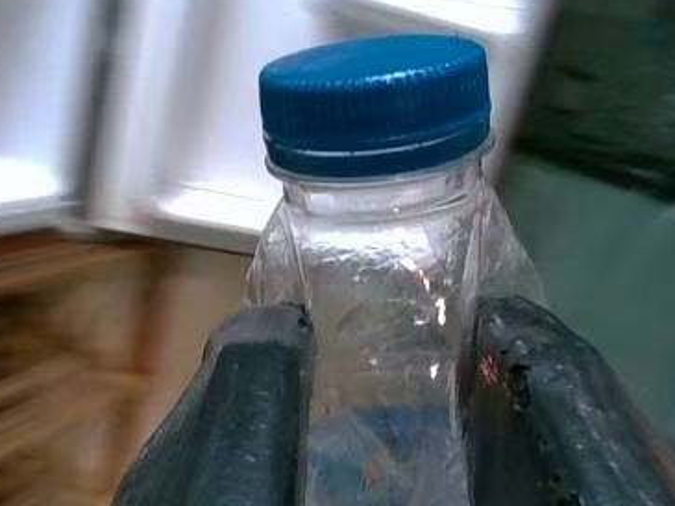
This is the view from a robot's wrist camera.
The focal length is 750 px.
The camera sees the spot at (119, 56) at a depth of 709 mm.
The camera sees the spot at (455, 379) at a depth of 96 mm.
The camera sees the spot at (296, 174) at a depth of 94 mm.
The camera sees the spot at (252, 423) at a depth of 65 mm.
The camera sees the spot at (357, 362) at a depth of 99 mm.
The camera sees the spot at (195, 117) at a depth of 693 mm.
